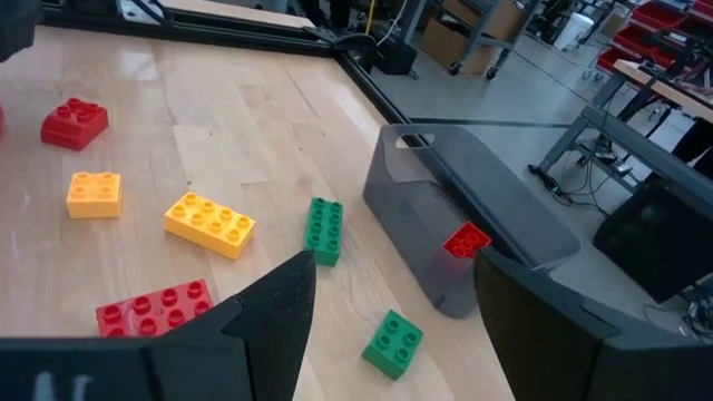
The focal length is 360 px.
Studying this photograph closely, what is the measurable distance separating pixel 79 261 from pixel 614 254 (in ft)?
8.128

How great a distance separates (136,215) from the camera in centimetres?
29.3

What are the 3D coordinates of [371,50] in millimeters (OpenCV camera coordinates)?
(24, -281, 667)

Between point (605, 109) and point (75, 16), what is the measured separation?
241.7cm

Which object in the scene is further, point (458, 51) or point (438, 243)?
point (458, 51)

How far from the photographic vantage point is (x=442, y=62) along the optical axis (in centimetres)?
354.6

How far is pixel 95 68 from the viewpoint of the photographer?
0.406m

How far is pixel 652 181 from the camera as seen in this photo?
193.6cm

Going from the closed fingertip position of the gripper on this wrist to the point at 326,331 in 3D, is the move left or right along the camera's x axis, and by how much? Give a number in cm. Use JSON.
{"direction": "left", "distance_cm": 3.5}

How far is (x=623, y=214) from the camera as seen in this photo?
2.042 metres

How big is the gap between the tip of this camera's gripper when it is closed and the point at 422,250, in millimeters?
224

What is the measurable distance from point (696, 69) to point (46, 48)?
2.822 m

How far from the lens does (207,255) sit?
28.8 cm

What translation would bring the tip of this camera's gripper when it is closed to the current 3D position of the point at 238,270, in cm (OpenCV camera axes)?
(-10.6, 3.5, 17.9)

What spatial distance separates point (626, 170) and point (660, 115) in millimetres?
926

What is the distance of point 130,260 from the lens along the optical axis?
26.5cm

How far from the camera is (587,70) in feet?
13.799

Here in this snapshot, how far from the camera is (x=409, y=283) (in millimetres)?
337

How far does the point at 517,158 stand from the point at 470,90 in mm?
967

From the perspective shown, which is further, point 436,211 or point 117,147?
point 436,211

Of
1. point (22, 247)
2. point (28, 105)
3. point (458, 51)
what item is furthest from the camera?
point (458, 51)

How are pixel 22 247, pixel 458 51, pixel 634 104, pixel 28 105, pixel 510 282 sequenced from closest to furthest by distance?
pixel 510 282, pixel 22 247, pixel 28 105, pixel 634 104, pixel 458 51

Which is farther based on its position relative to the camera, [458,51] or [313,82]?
[458,51]

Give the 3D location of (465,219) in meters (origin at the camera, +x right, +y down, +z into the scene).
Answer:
(0.126, 0.020, 0.431)

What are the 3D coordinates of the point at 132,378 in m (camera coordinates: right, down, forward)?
(-0.023, 0.018, 0.037)

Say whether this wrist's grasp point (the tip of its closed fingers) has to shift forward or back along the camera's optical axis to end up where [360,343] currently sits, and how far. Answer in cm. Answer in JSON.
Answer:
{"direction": "forward", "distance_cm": 16.9}

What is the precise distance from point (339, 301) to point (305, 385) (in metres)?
0.073
